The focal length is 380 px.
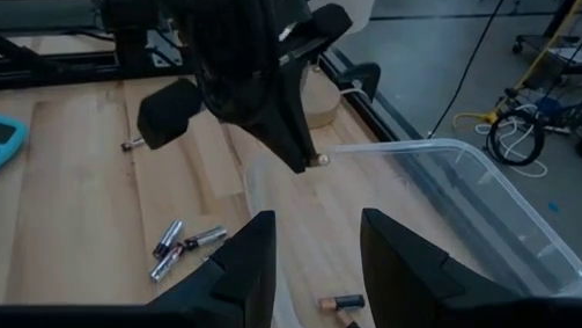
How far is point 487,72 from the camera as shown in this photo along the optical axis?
2.86m

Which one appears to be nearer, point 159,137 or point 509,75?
point 159,137

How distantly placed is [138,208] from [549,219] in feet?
6.31

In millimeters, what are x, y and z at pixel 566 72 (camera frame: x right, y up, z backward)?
(1951, 650, -2728)

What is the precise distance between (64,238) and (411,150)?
397mm

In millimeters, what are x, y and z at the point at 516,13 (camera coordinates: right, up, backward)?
(2288, 1529, -3877)

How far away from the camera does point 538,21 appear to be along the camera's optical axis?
3.79m

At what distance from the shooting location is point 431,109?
2.37 metres

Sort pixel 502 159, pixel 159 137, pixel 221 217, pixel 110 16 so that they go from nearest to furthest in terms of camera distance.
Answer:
pixel 159 137 < pixel 221 217 < pixel 110 16 < pixel 502 159

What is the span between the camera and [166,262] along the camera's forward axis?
1.335 ft

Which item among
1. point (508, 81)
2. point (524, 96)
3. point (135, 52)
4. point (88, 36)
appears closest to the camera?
point (135, 52)

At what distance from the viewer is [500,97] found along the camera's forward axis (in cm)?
259.7

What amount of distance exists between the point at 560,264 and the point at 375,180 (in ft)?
0.89

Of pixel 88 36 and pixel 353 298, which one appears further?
pixel 88 36

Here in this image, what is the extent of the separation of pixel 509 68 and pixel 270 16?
3.25 metres

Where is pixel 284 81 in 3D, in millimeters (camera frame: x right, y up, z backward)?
(-5, 62, -282)

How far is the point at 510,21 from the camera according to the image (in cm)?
371.0

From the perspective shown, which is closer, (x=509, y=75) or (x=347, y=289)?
(x=347, y=289)

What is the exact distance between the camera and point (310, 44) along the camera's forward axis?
30.9cm

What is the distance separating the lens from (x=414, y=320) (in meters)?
0.07

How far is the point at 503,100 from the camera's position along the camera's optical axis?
2327mm

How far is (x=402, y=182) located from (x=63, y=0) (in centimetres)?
83.1

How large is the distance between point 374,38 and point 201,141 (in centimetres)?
276.0
